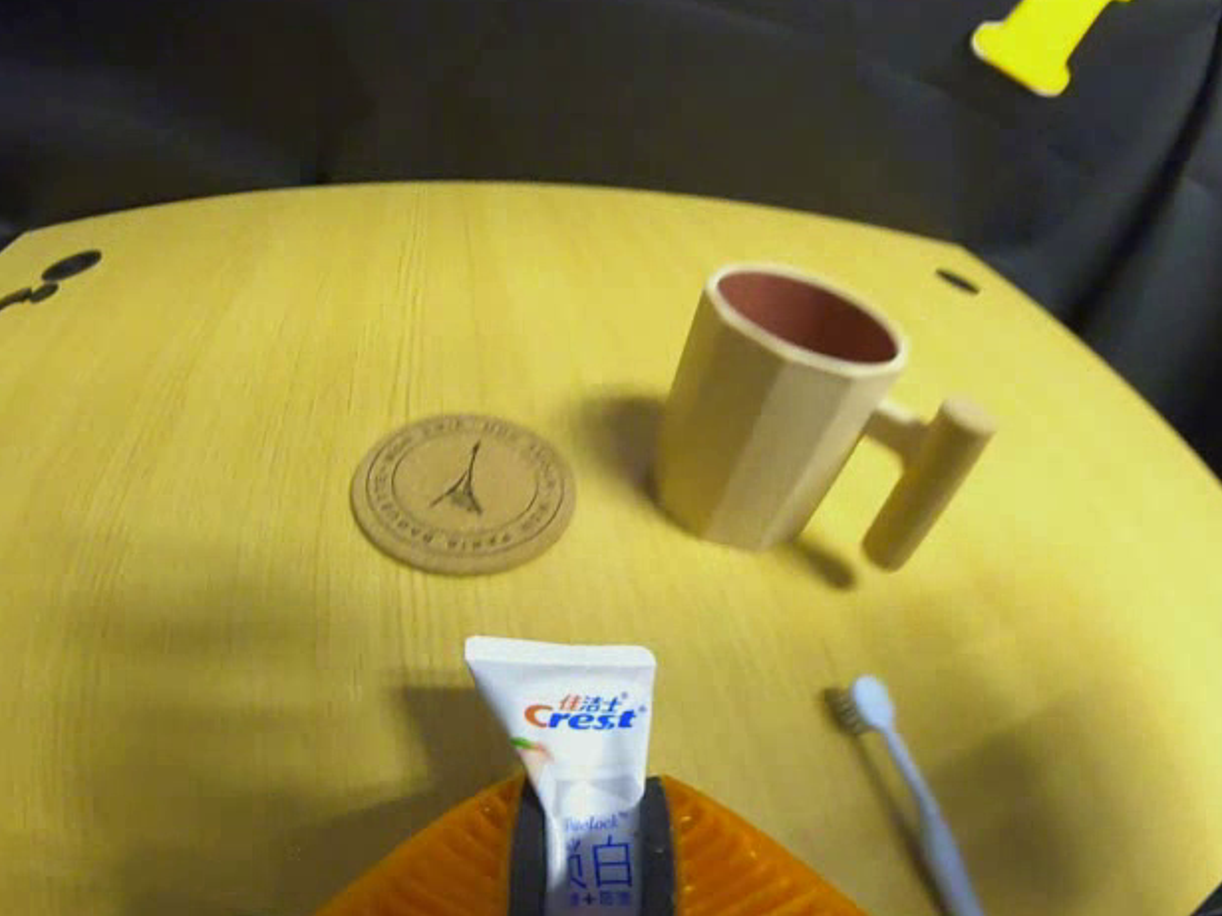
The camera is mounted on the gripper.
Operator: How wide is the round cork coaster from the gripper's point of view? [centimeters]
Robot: 9 cm
